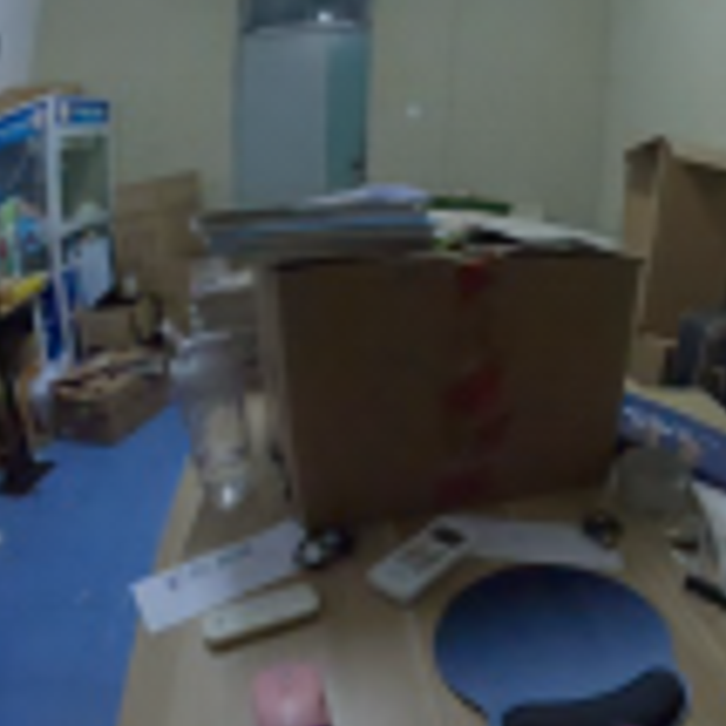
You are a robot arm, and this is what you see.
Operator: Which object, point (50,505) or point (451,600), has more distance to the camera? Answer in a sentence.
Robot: Of point (50,505) and point (451,600), the one sitting further away is point (50,505).
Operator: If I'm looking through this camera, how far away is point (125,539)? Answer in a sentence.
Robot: The camera sees point (125,539) at a depth of 1.94 metres.
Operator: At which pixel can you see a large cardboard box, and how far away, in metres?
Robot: (437,376), 0.63 metres
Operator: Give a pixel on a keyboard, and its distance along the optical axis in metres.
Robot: I can't answer that: there isn't a keyboard in the photo.
